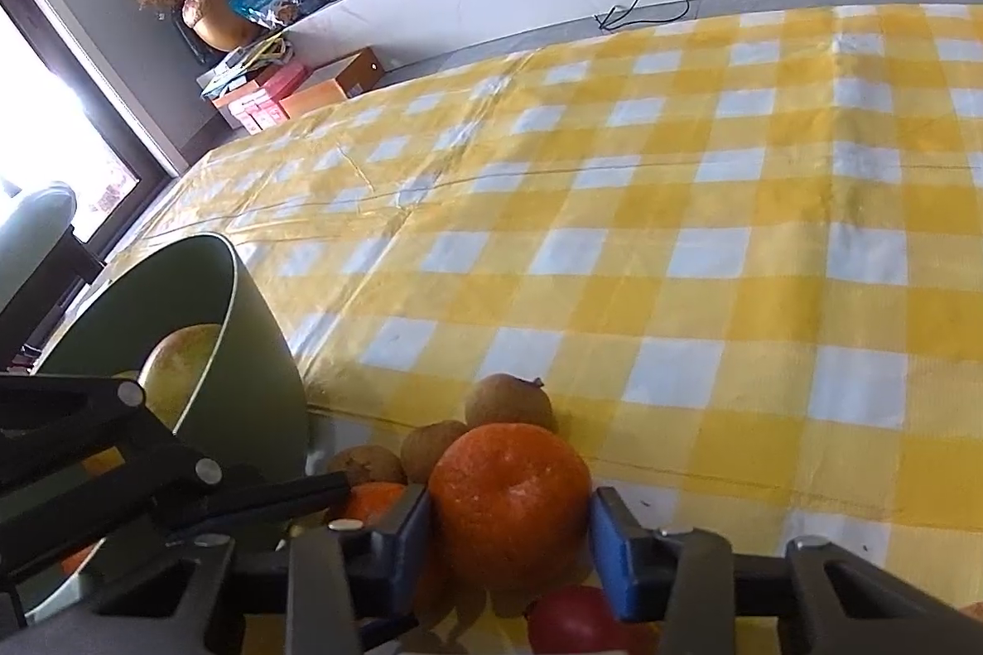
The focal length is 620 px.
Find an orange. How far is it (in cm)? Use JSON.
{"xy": [510, 489], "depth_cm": 13.7}
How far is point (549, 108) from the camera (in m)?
0.360
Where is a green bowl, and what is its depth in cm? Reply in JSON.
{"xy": [243, 415], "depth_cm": 19.0}
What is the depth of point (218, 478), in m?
0.143
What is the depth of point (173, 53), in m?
2.283
